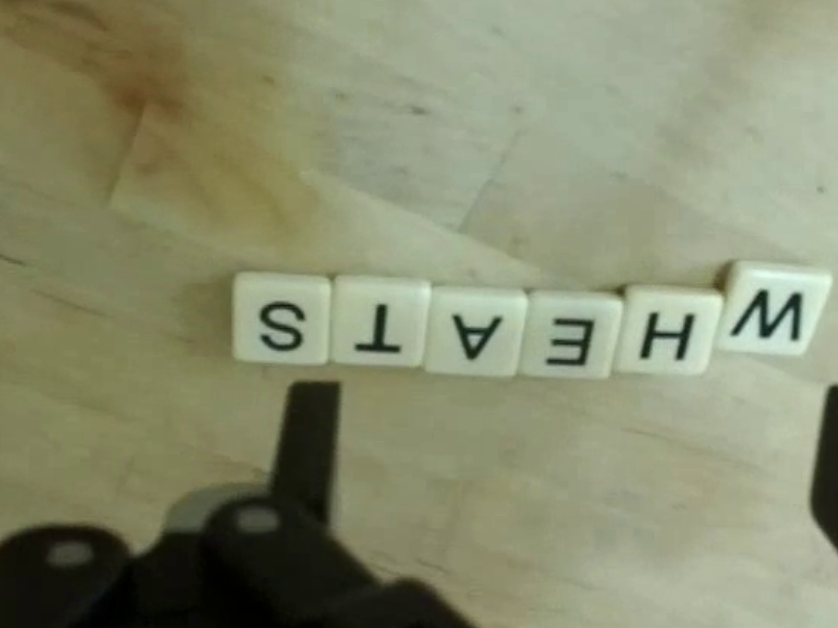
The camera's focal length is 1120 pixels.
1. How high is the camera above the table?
The camera is at 0.183m.
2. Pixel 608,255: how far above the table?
Its height is 0.000m.
